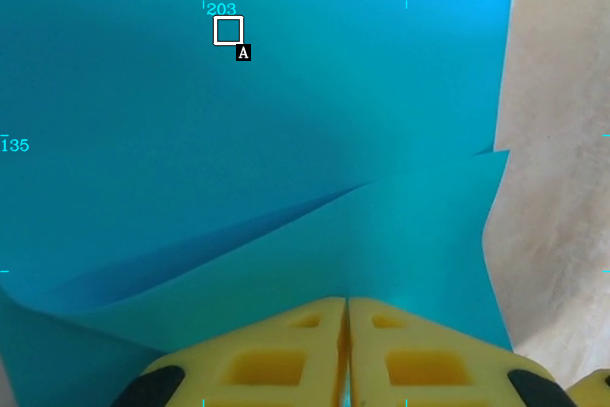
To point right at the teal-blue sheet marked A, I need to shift 1.7 cm to the left and 5.7 cm up.
